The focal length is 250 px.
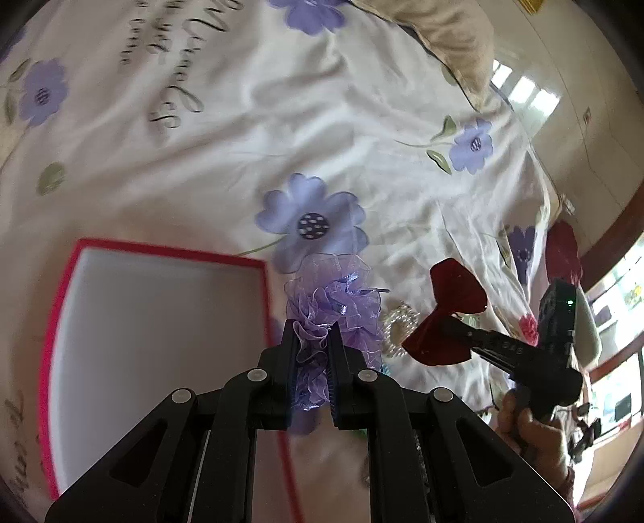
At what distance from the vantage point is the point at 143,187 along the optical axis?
0.238 meters

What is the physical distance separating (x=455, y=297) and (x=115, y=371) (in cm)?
36.0

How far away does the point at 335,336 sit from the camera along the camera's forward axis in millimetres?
97

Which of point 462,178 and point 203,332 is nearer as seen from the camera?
point 203,332

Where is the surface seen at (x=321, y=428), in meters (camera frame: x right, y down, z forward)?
(0.010, 0.154, 0.198)

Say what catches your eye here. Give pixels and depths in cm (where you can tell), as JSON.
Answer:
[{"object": "bow", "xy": [450, 314], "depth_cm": 25.3}, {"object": "pearl bracelet", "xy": [398, 326]}, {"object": "beige pillow", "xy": [447, 36]}, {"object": "frilly purple hair scrunchie", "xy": [333, 305], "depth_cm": 10.8}]

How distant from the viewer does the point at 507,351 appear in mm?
154

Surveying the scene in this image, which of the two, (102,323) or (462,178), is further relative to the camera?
(462,178)

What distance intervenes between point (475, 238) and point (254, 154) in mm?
523

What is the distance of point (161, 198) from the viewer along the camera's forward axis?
24.8 centimetres

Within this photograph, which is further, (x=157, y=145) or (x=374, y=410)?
(x=157, y=145)

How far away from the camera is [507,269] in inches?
21.42

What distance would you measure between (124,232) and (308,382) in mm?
250

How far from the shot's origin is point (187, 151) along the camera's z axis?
0.275 m

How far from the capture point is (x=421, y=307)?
32.7 centimetres

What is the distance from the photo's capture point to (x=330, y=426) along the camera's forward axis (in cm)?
20.1

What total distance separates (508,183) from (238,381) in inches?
32.39

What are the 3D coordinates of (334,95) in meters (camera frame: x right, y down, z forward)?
(0.038, -0.272, 0.331)
